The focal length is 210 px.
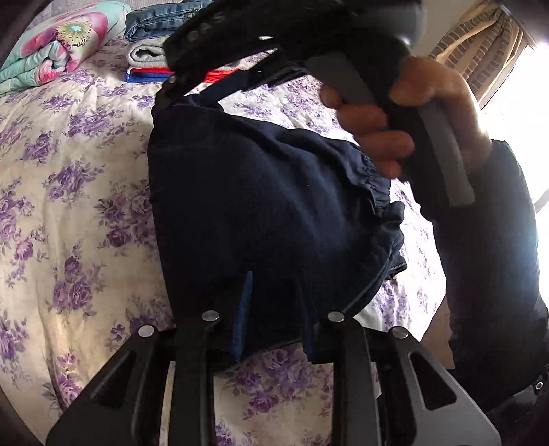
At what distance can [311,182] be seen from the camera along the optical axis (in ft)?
0.560

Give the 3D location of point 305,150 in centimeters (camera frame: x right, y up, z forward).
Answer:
(3.0, 6.9, 18.5)

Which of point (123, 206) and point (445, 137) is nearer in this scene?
point (445, 137)

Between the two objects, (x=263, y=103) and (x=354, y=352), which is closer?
(x=354, y=352)

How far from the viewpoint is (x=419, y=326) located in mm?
218

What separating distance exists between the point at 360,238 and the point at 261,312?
0.359 ft

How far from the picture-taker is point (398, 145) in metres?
0.087

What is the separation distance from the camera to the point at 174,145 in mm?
139

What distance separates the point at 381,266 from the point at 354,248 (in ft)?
0.089

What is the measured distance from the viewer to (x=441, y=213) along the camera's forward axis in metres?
0.091

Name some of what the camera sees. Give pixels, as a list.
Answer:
- flowered bedspread (68, 213)
- curtained window (480, 51)
- dark sleeve (491, 274)

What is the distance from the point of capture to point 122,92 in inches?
7.94

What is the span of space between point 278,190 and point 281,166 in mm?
25

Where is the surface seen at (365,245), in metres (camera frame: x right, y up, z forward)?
(0.079, -0.018, 0.169)

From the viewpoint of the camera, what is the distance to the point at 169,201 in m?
0.125

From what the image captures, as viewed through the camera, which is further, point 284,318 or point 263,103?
point 263,103

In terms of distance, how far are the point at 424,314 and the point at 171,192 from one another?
35.1 cm

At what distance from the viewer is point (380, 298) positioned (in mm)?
200
